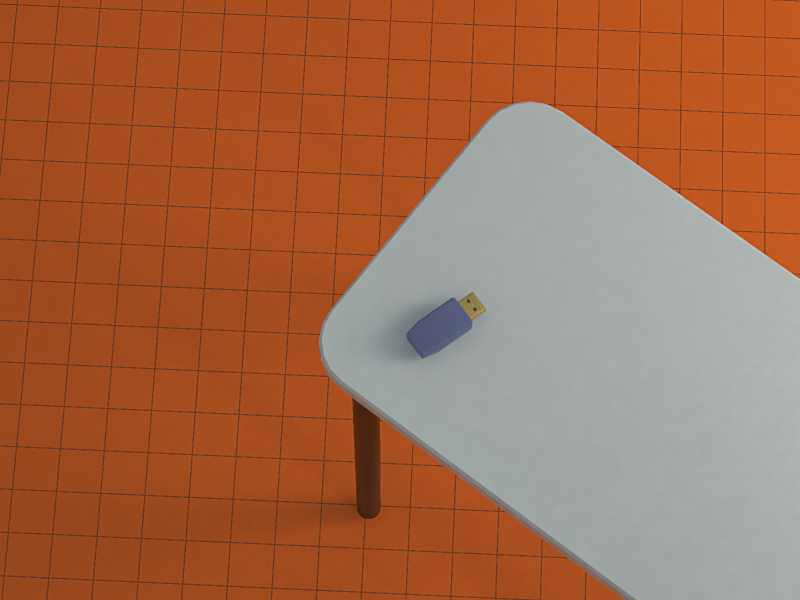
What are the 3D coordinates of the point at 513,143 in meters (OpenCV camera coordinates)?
(0.040, -0.055, 0.939)

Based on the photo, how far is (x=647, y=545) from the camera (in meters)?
0.892

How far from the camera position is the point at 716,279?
923 mm

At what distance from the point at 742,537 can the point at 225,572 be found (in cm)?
28.3

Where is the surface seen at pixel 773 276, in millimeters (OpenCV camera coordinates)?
(130, -8, 923)

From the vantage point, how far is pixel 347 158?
1.162 metres

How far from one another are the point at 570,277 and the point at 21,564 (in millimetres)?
305

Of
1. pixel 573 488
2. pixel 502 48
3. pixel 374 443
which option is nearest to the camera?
pixel 573 488

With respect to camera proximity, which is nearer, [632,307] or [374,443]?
[632,307]

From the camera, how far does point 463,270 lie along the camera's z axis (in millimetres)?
923

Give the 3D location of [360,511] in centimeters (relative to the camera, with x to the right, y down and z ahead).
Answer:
(-1.6, 8.8, 110.2)

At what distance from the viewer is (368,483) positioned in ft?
3.459

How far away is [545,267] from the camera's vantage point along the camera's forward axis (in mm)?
924

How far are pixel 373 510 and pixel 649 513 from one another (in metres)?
0.224

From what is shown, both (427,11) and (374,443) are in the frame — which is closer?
(374,443)

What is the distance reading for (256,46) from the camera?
1179 millimetres

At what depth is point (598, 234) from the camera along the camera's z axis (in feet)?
3.044

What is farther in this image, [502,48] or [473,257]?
[502,48]

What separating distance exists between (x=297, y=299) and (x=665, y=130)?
0.179 m

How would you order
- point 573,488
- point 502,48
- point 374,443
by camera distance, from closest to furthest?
point 573,488 < point 374,443 < point 502,48

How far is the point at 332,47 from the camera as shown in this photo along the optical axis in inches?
46.41

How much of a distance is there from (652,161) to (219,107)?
7.56 inches

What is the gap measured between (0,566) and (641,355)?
1.069 ft
